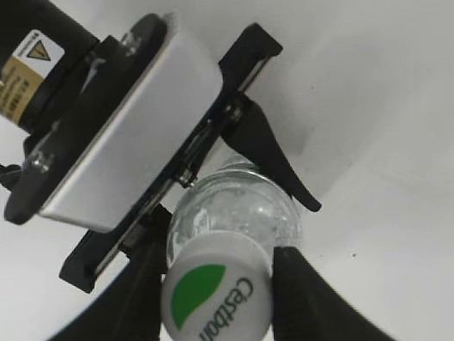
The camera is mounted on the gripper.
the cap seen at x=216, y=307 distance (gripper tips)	0.017 m.
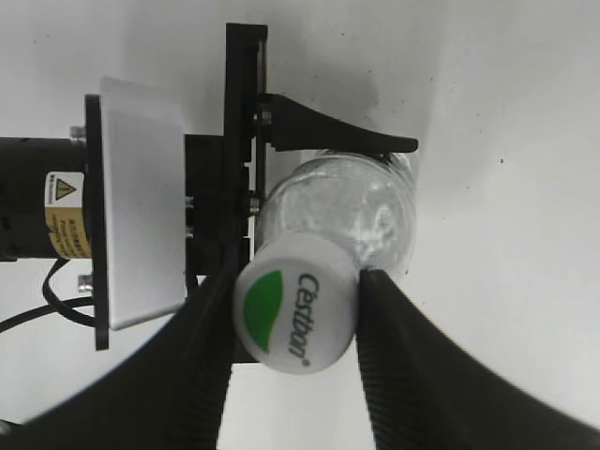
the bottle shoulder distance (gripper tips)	0.058 m.
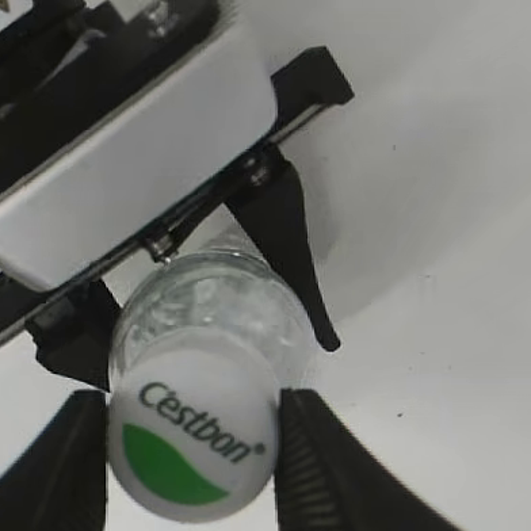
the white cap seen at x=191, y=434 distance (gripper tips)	0.015 m.
